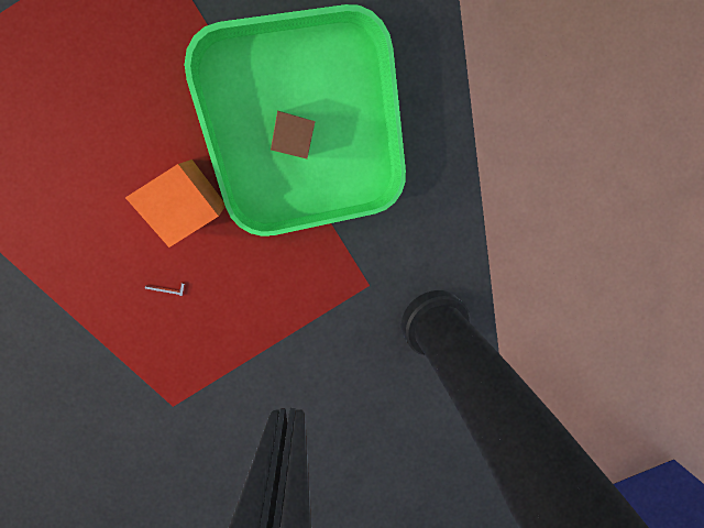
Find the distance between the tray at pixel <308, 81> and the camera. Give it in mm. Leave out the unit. 343
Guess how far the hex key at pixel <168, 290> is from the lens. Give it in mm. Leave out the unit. 387
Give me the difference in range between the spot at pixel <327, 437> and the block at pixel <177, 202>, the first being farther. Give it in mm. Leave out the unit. 200
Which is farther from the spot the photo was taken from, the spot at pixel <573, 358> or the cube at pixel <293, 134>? spot at pixel <573, 358>
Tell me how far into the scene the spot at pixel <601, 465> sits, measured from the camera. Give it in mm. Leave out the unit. 2055
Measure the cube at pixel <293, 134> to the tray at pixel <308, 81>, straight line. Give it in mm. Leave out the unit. 62
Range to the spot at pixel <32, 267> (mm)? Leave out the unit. 355
